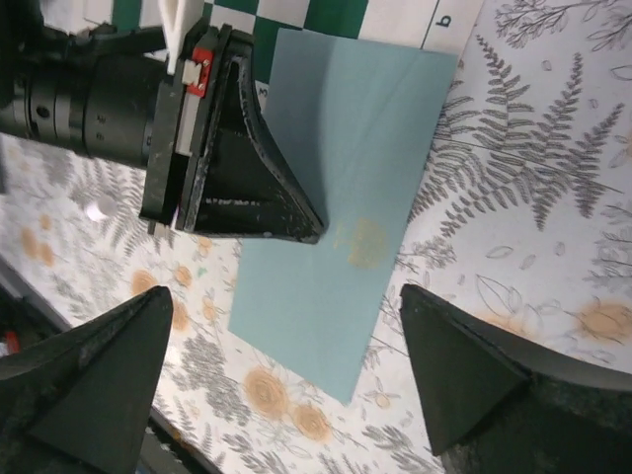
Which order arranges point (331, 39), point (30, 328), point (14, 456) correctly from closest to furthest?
point (14, 456)
point (331, 39)
point (30, 328)

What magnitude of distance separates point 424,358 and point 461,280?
0.12 meters

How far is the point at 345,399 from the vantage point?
0.29 m

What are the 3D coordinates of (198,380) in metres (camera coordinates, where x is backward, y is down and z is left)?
(-0.365, 0.126, 0.103)

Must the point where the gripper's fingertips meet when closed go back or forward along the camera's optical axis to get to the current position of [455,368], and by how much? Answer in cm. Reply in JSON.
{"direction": "back", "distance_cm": 4.5}

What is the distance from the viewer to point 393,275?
25.5 cm

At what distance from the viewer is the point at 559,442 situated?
0.212 ft

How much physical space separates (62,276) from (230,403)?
25.4cm

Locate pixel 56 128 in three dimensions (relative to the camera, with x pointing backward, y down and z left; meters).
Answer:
(-0.191, -0.051, 0.121)

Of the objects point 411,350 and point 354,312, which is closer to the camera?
point 411,350

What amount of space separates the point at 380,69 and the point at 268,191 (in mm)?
90

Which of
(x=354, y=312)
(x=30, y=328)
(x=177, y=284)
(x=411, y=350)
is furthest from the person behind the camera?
(x=30, y=328)

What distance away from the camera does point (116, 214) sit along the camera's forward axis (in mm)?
383

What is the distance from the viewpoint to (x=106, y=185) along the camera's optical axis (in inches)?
15.05

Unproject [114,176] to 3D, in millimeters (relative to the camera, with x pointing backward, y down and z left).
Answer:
(-374, -55, 183)

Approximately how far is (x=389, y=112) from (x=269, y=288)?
14.5 centimetres

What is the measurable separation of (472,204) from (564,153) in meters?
0.05

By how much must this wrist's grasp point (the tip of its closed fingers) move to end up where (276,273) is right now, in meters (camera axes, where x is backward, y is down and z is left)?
(-0.148, 0.005, 0.017)

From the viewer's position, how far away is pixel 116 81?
0.618 feet

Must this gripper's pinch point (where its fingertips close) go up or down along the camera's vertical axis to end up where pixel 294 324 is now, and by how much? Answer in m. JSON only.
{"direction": "down", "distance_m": 0.041}

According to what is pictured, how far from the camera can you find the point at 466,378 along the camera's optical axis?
9.7 cm

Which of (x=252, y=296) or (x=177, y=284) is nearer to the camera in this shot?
(x=252, y=296)

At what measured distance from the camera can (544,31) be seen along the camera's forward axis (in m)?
0.20

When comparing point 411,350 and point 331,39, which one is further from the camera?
point 331,39

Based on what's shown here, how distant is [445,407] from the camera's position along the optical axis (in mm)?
110

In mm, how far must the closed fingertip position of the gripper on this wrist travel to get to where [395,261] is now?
118

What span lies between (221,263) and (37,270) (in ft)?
1.00
